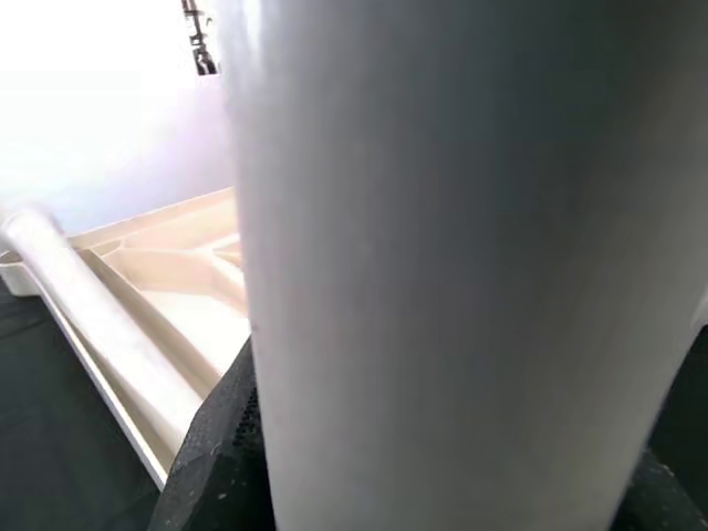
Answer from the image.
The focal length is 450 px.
1. So is the spot at (686,73) further from the camera than 8.7 cm, would you say?
(A) Yes (B) No
(B) No
2. How far is the spot at (423,164) from where the picture was taken?
(A) 4.4 cm (B) 2.3 cm (C) 8.3 cm
(A) 4.4 cm
3. The spot at (373,397) is how far from the camera?
(A) 1.7 cm (B) 5.4 cm (C) 3.0 cm (D) 9.6 cm
(B) 5.4 cm
4. If I'm looking through this camera, how far away is the spot at (601,24)?
(A) 6.6 cm (B) 3.9 cm
(B) 3.9 cm
5. Say the depth of the spot at (91,247).
(A) 183.0 cm (B) 34.0 cm (C) 59.5 cm (D) 104.4 cm
(B) 34.0 cm
6. From where this photo was taken, how far away is the spot at (677,79)?
(A) 4.1 cm (B) 2.0 cm (C) 2.9 cm (D) 5.9 cm
(A) 4.1 cm
